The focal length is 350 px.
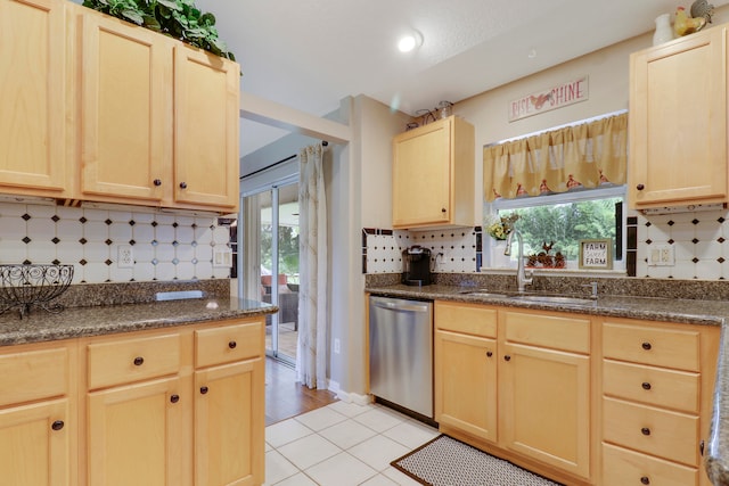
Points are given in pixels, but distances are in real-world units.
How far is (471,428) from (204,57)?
260 cm

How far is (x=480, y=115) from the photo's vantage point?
2.88 m

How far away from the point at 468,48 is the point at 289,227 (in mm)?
2607

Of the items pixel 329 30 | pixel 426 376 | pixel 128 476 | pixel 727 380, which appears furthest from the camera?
pixel 426 376

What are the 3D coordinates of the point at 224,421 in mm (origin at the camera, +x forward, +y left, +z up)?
(1581, 630, -808)

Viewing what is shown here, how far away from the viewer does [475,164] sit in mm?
2900

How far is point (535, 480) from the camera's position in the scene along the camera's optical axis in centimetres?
186

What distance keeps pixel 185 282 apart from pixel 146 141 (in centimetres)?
81

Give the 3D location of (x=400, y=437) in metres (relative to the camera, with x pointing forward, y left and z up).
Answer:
(2.30, -0.24, -1.28)

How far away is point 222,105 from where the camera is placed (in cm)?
188

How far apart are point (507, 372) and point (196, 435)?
63.7 inches

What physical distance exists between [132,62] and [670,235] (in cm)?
298

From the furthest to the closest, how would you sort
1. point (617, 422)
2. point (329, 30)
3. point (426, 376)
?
point (426, 376)
point (329, 30)
point (617, 422)

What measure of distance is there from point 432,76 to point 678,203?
171 cm

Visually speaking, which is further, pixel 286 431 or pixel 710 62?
pixel 286 431

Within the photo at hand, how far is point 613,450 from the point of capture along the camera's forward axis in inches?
64.8

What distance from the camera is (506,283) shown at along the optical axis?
8.63ft

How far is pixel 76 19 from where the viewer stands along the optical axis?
4.95 ft

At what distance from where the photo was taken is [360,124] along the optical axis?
2.86 metres

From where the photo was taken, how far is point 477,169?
9.50ft

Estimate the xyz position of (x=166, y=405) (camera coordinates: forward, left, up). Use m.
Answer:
(1.43, 0.81, -0.67)

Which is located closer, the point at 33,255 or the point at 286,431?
the point at 33,255
